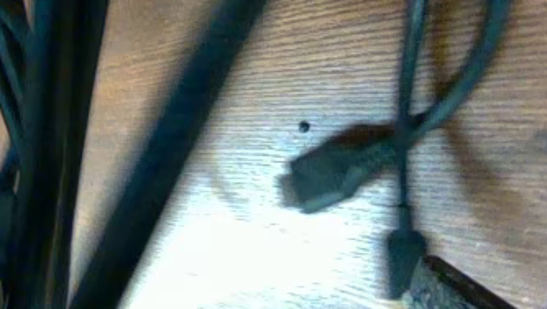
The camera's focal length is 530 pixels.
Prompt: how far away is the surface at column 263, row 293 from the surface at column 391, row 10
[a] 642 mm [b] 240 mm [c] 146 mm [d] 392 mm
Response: c

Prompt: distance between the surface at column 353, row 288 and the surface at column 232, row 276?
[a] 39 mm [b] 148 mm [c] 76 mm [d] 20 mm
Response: c

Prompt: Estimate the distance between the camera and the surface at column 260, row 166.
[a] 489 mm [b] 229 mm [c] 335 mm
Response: b

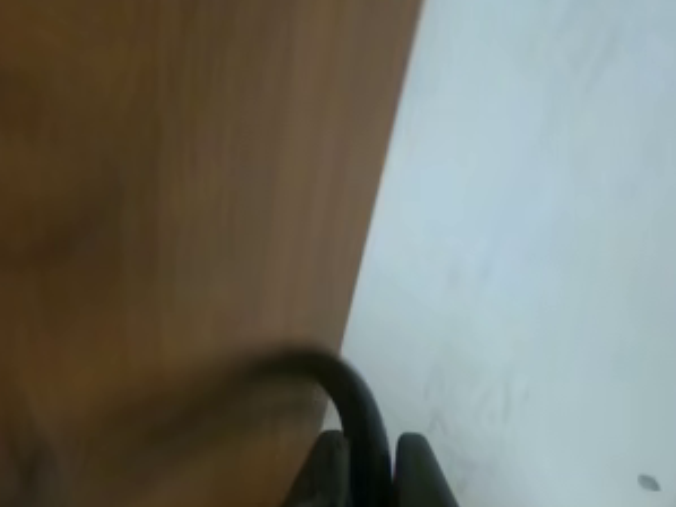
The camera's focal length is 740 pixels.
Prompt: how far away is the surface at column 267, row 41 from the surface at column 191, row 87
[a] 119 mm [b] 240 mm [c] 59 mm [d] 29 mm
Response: c

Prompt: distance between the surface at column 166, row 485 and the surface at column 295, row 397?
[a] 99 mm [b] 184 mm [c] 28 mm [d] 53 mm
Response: b

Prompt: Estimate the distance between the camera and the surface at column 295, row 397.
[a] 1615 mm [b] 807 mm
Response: b

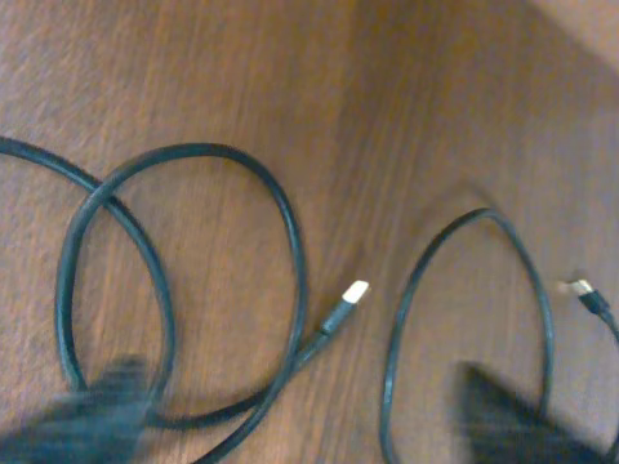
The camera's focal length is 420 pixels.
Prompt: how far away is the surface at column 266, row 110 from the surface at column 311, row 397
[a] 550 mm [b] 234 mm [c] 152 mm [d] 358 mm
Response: c

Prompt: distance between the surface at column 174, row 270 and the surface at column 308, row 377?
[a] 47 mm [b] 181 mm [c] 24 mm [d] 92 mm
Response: d

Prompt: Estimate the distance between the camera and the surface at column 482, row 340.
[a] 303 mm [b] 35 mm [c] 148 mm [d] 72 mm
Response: a

